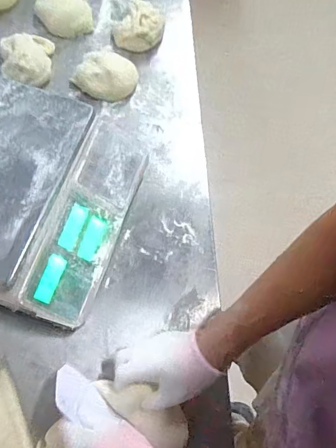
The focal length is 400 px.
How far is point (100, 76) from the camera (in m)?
0.72
